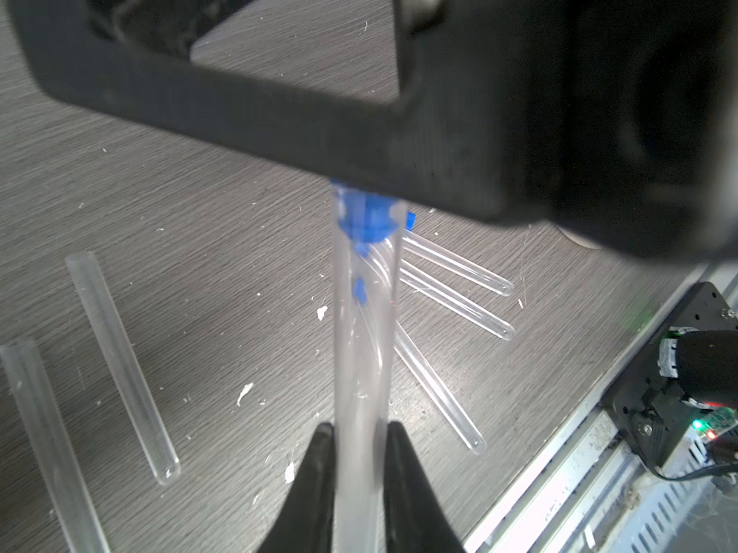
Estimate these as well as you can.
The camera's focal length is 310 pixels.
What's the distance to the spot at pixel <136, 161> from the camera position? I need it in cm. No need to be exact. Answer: ~22 cm
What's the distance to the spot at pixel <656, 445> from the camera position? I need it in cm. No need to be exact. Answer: ~29 cm
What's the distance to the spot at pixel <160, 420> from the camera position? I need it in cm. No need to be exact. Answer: ~20 cm
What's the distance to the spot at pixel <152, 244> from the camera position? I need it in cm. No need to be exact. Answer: ~21 cm
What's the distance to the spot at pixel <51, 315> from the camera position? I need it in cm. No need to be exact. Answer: ~19 cm
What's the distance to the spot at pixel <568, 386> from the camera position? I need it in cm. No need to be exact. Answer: ~29 cm
